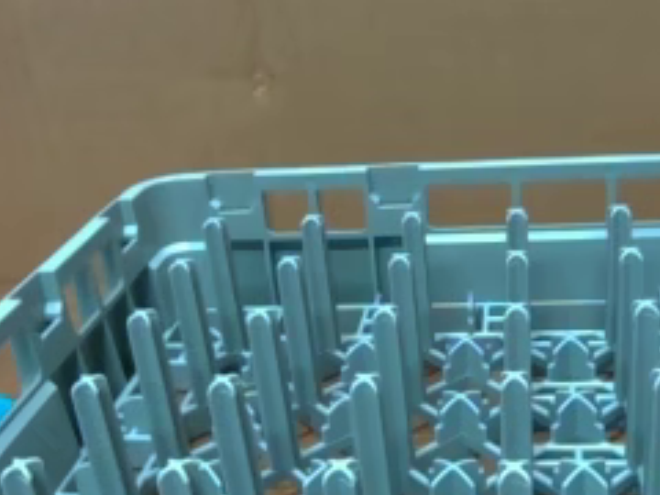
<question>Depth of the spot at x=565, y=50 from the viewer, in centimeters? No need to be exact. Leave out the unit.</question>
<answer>56</answer>
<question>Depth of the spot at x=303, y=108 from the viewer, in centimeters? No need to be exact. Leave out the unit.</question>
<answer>59</answer>
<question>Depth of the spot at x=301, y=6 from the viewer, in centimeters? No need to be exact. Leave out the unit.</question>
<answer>57</answer>
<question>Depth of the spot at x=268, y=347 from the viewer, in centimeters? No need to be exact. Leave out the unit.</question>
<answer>40</answer>
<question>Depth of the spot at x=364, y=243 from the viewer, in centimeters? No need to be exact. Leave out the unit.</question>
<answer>51</answer>
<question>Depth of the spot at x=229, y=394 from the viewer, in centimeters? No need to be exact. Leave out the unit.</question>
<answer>32</answer>
